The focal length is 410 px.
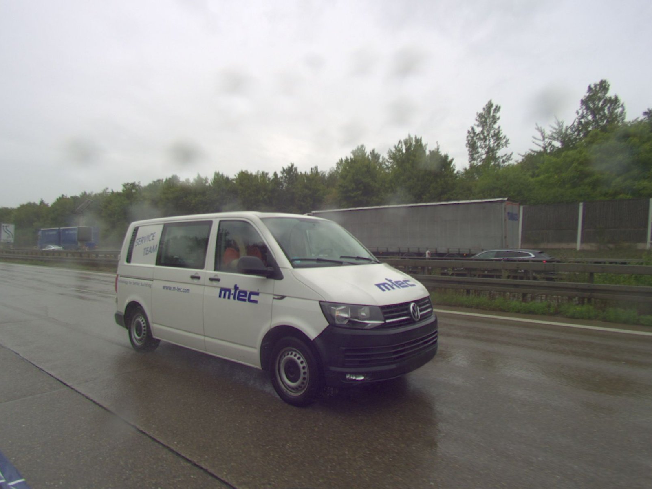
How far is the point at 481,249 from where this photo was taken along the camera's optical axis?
22.8 metres

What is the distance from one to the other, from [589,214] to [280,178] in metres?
35.1

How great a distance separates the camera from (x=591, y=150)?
3304 cm

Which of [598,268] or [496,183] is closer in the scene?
[598,268]

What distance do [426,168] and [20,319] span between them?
35362mm

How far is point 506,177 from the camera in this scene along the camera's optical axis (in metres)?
34.7

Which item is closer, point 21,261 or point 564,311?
point 564,311

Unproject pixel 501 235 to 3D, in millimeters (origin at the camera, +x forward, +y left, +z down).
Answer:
(22103, -9299, -483)

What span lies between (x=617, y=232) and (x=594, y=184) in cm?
454

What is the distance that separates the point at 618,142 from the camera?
3174 cm

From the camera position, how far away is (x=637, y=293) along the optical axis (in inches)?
333

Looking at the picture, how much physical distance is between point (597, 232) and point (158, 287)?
108 feet

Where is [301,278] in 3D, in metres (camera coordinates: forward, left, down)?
(4.84, 0.30, 0.40)

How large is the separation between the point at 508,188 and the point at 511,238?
13240 mm

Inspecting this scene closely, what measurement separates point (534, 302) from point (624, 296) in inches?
64.2

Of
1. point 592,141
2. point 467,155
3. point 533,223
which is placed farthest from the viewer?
point 467,155

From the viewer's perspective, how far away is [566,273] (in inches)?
409

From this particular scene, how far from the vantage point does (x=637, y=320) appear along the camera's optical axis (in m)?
8.12

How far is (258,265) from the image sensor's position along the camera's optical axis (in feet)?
15.8

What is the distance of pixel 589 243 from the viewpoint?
30.4 m

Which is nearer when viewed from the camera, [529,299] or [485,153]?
[529,299]

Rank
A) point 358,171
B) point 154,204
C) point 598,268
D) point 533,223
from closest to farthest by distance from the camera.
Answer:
point 598,268 < point 533,223 < point 358,171 < point 154,204

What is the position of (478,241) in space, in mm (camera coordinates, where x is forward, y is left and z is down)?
(22840, -8344, -193)
